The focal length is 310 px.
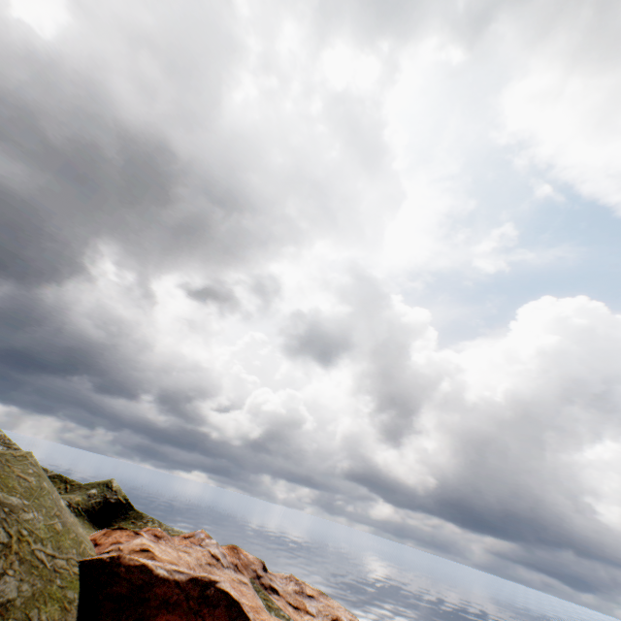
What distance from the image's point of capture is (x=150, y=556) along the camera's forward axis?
77.6 feet

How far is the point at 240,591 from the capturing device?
94.6 feet

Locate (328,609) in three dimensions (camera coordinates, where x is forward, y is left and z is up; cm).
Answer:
(3931, -227, -3790)

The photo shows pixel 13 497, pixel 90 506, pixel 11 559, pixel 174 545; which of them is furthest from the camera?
pixel 90 506

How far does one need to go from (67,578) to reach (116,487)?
2445 centimetres

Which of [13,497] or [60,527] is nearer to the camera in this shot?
[13,497]

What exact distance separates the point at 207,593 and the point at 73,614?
7775mm

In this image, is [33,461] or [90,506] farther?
[90,506]

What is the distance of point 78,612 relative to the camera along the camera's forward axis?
1877 cm

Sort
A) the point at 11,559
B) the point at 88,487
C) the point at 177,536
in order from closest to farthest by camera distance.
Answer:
the point at 11,559, the point at 177,536, the point at 88,487

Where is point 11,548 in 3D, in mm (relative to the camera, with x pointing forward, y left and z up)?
(17719, 17082, -13594)

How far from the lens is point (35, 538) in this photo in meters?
19.5

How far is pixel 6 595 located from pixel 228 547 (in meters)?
25.3

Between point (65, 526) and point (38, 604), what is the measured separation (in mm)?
5895

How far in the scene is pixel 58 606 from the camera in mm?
17938

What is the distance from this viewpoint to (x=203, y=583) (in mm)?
22078

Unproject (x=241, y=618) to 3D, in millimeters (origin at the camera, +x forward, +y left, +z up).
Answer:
(21109, 4717, -20944)

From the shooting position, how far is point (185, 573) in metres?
22.5

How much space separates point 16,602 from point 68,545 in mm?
5365

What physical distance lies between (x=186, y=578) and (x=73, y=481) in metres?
30.3

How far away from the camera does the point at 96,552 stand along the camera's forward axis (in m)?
23.9

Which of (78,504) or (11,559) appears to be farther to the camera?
(78,504)

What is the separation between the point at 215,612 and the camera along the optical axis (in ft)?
69.3
